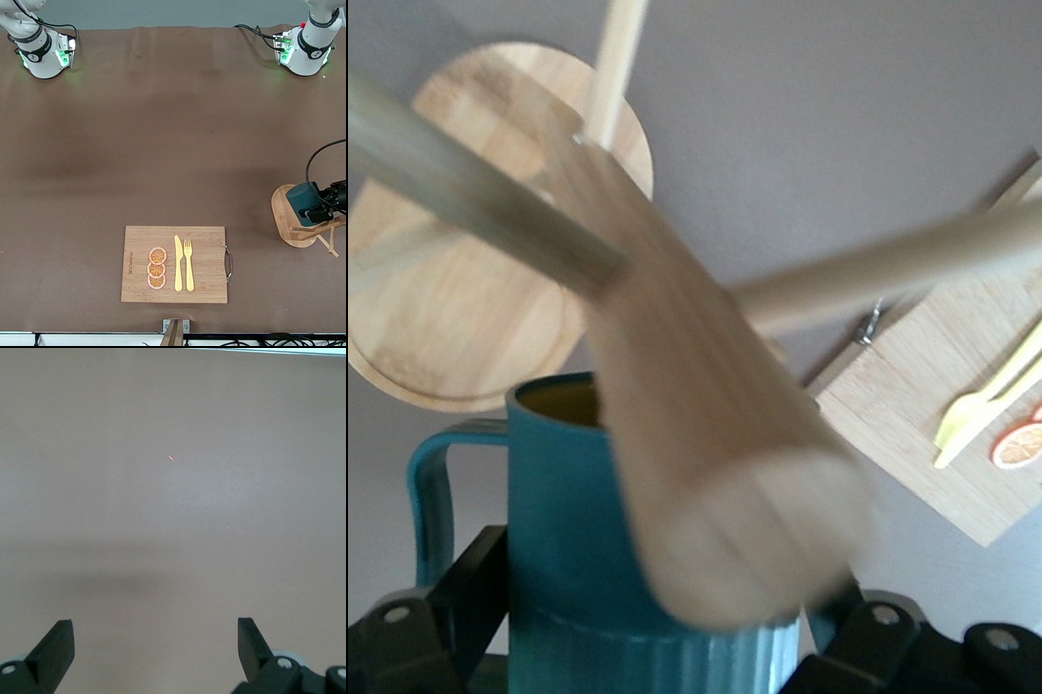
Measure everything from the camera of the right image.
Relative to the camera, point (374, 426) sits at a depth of 35 cm.
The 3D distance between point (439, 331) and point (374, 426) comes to 8 cm.
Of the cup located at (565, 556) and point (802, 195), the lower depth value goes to the cup located at (565, 556).
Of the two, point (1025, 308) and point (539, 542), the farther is point (1025, 308).
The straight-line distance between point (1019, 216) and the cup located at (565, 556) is 10 cm.
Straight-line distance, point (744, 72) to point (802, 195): 8 cm.
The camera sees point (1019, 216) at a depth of 8 cm.
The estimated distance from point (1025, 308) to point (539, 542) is 44 cm.
